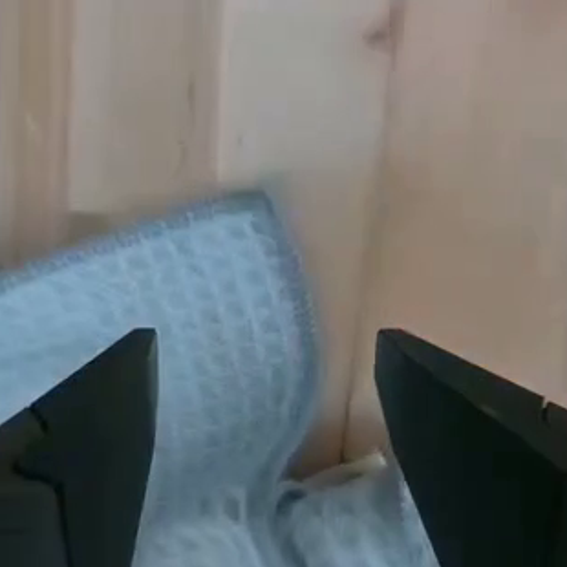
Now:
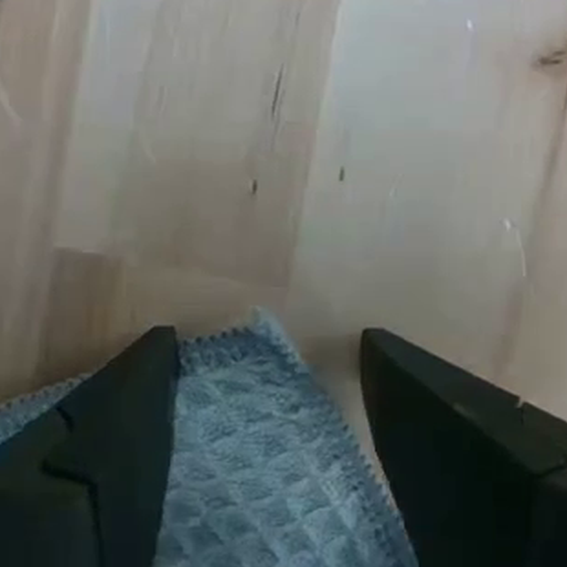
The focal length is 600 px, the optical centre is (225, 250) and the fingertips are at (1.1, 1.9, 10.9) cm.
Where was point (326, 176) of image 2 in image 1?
[229, 141]
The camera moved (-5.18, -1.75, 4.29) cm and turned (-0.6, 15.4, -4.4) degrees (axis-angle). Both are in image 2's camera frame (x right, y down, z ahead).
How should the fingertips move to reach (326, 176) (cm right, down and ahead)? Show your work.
Same point in image 1: (229, 141)
Lens distortion: small
Corrected for the turn = (229, 141) rotated by (0.6, -15.4, 4.4) degrees = (73, 125)
Parallax in x = 73 − 326 = -253 px
Pixels from centre = 73 − 225 = -152 px
Depth = (focal length × move right − pixels from centre × move ahead) / parallax = (600 × (-5.18) − (-152) × 4.29) / (-253) = (-3108 − (-652.08)) / (-253) = -2455.92 / (-253) = 9.7 cm
Right of the camera = (x − centre x) × depth / focal length = (326 − 225) × 9.7 / 600 = 1.6 cm
Down from the camera = (y − centre y) × depth / focal length = (176 − 250) × 9.7 / 600 = -1.2 cm
From the fingertips = (right, down, depth) − fingertips = (1.6, -1.2, 9.7) − (1.1, 1.9, 10.9) = (0.5, -3.1, -1.2) cm
Between the fingers? no
